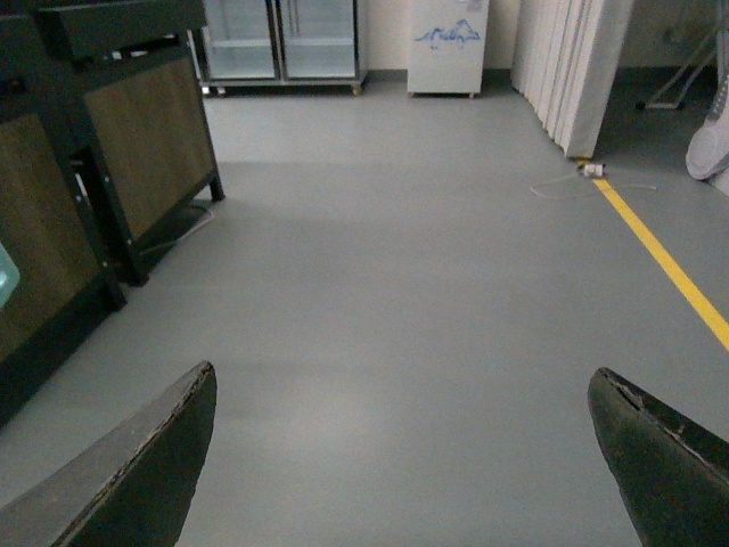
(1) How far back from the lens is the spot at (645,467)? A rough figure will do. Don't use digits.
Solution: eight centimetres
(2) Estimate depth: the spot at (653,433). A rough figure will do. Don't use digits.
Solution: eight centimetres
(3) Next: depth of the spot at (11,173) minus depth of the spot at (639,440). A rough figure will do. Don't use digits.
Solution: eighty-eight centimetres
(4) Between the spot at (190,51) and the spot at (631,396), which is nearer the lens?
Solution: the spot at (631,396)
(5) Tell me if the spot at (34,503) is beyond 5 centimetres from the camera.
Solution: yep
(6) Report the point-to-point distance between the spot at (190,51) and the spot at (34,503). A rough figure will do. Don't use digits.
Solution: one hundred eighty-eight centimetres
